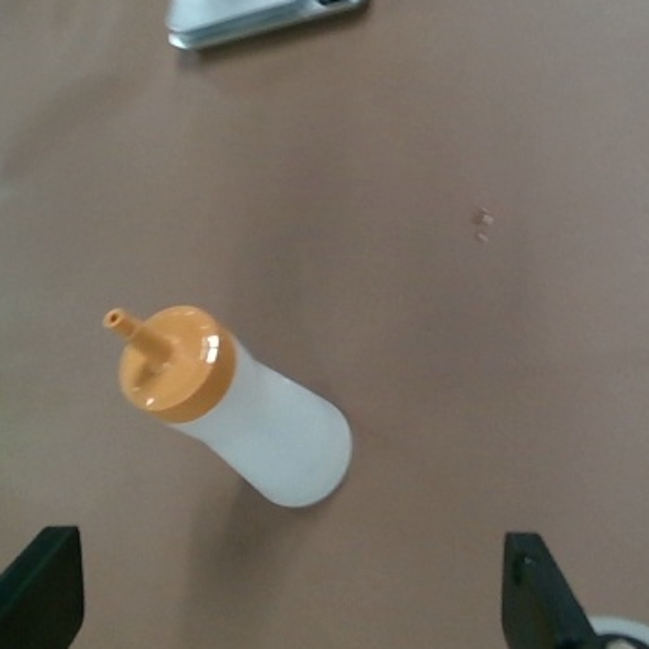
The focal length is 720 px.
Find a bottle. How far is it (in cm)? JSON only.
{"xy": [186, 369], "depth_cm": 32.0}
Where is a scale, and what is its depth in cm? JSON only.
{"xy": [223, 2], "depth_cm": 66.9}
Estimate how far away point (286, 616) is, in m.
0.413
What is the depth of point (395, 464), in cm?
43.3
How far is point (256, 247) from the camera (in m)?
0.557
